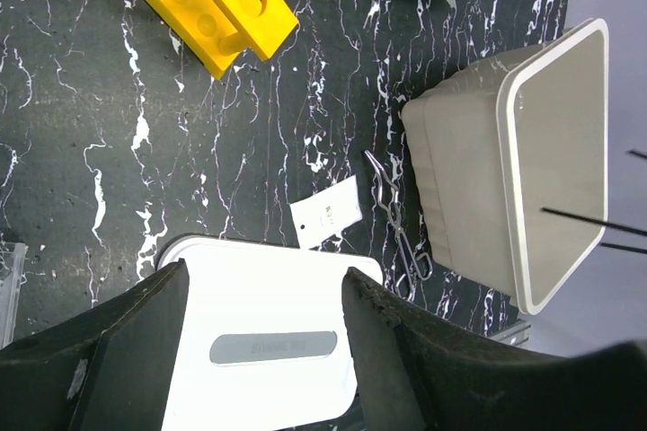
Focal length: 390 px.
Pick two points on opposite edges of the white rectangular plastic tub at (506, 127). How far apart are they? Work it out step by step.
Physical size ≈ 23.3 cm
Opposite edges: (420, 198), (606, 157)
Apparent size = √((606 − 420)² + (198 − 157)²) = 190 px
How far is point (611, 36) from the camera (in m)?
0.63
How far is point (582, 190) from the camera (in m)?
0.52
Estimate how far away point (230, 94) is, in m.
0.36
